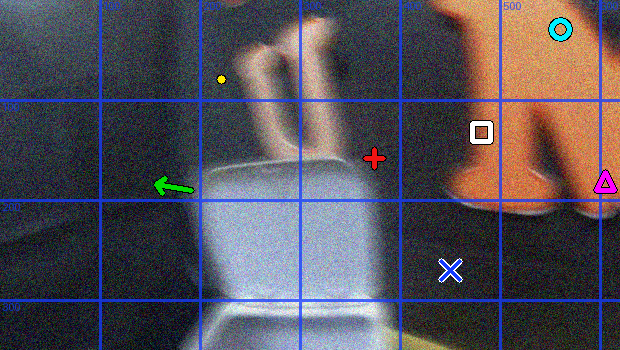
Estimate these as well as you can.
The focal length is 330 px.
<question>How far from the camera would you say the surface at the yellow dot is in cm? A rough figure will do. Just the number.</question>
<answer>65</answer>
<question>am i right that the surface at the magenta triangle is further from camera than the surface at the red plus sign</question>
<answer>no</answer>
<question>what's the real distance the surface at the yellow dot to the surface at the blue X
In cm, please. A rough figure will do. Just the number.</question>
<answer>61</answer>
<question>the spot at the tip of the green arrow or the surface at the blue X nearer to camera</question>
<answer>surface at the blue X</answer>
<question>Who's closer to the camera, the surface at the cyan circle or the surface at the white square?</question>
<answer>surface at the cyan circle</answer>
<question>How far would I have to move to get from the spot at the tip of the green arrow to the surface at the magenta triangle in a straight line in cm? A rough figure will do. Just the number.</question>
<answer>91</answer>
